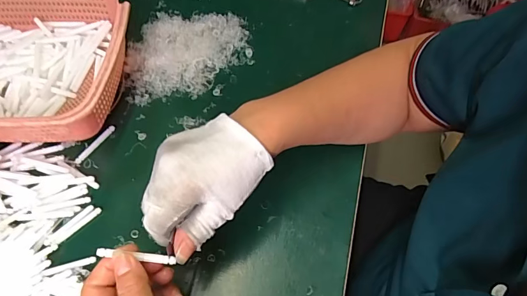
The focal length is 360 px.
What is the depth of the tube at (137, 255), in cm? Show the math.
Edges: (96, 251), (176, 261)
Physical span ≈ 6.2 cm
Apparent span = √((176 − 96)² + (261 − 251)²) = 81 px
Depth = focal length × physical span ÷ apparent span = 360 × 6.2 ÷ 81 = 27.6 cm
